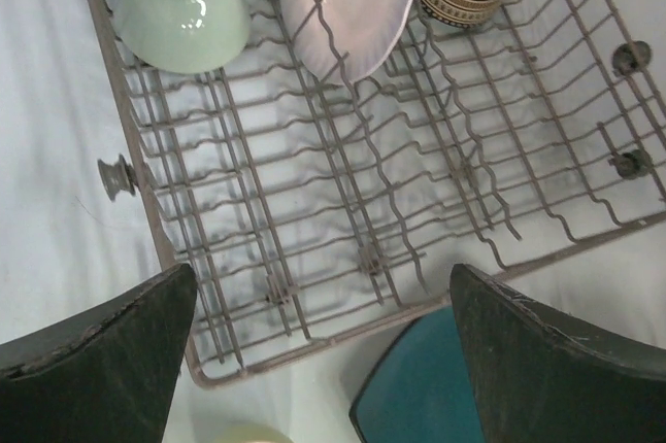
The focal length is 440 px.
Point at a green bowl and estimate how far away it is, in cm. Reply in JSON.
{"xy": [181, 16], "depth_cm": 35.6}
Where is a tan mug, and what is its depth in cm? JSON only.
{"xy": [247, 437], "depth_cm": 27.2}
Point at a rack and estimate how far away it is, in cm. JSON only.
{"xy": [497, 156], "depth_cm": 45.2}
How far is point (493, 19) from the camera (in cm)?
49.3
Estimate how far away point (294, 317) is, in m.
0.374
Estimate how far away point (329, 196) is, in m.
0.406
